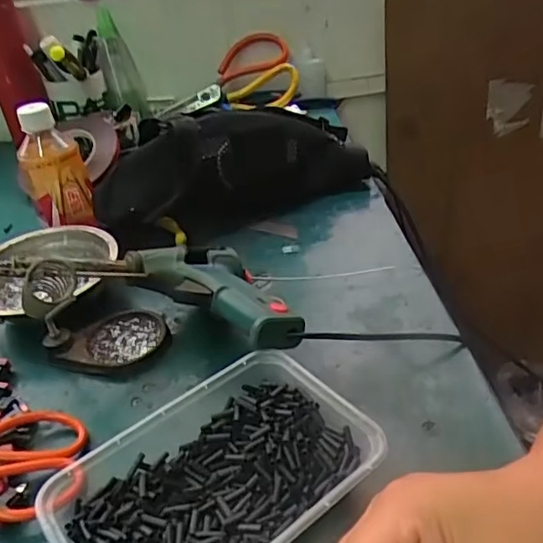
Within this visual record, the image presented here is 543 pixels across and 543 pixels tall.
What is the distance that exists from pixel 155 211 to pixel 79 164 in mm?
90

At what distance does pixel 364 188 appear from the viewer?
60.1 centimetres

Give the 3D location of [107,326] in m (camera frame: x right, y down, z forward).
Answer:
(-0.134, 0.045, 0.454)

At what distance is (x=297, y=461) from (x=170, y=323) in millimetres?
185

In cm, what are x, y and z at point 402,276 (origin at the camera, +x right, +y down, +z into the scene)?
(11.1, 0.5, 47.0)

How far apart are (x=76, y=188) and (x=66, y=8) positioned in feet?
1.024

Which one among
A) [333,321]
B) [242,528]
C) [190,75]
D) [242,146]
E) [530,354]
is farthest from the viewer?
[530,354]

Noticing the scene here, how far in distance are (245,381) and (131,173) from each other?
26.5cm

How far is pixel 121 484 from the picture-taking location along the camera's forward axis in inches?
12.45

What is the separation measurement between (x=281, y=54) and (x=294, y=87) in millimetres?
51

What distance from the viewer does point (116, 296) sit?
0.507 metres

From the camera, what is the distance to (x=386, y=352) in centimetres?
40.7

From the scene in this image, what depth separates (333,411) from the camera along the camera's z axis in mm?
326

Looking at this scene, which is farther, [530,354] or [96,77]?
[530,354]

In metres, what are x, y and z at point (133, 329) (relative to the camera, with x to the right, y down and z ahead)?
(-0.111, 0.047, 0.449)

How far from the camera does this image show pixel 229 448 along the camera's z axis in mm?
334

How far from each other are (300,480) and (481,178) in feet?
2.239

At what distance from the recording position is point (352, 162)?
0.591 m

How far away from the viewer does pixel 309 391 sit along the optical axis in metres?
0.338

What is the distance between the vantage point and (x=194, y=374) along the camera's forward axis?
0.409m

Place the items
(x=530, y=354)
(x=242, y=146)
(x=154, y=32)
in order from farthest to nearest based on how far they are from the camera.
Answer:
(x=530, y=354)
(x=154, y=32)
(x=242, y=146)

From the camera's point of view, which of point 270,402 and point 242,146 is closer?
point 270,402

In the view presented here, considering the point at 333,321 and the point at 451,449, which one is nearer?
the point at 451,449
